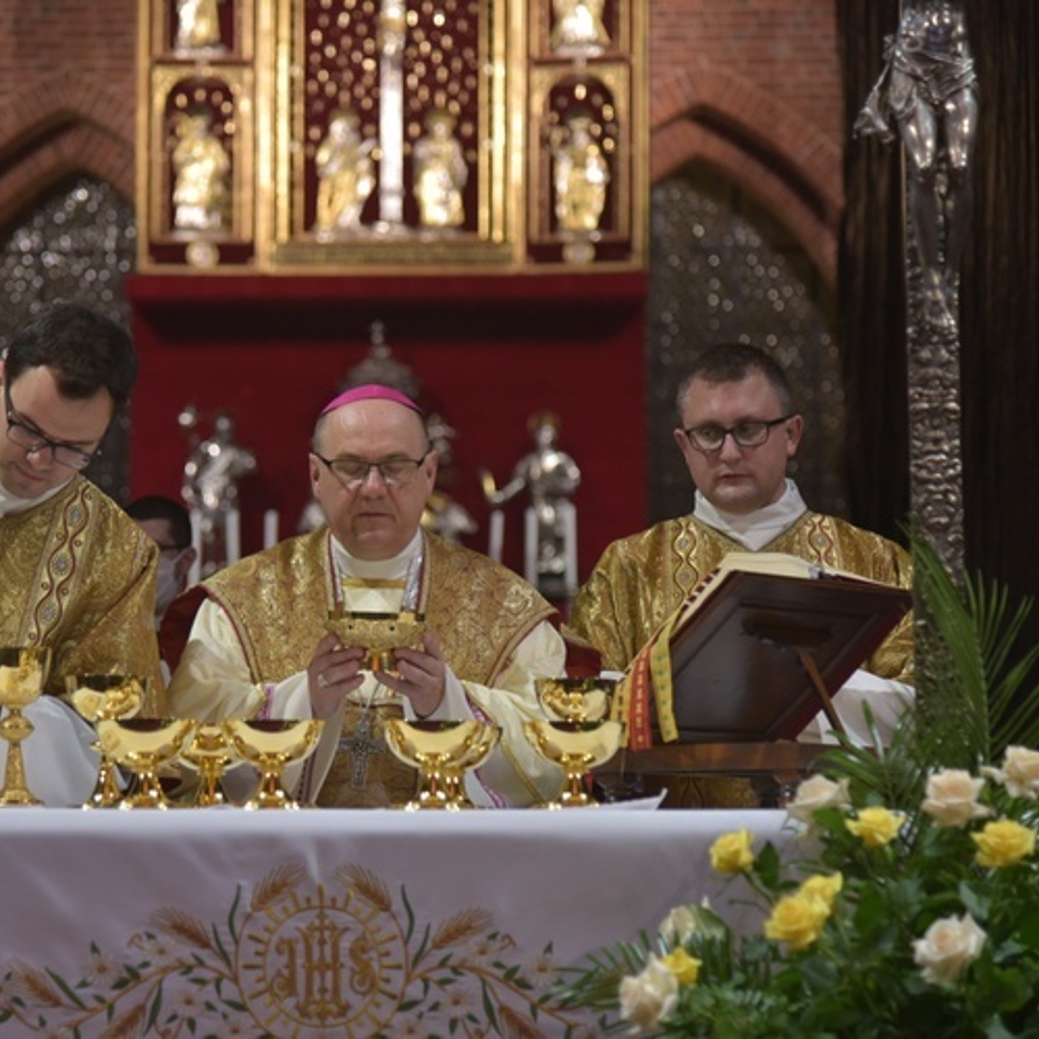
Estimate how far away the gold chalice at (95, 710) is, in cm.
337.3
